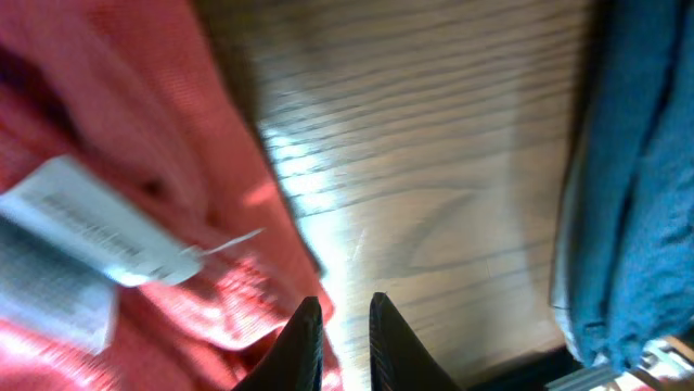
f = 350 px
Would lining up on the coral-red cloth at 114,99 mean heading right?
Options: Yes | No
No
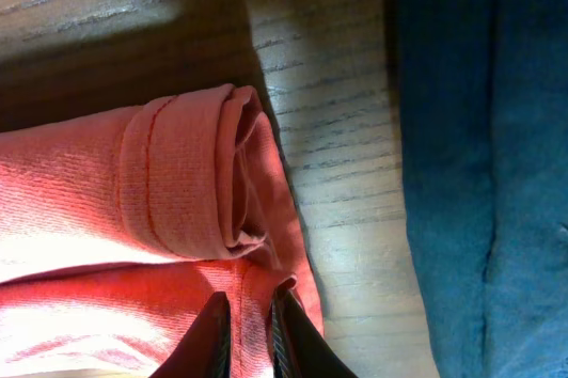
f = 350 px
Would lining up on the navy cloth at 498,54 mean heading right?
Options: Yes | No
Yes
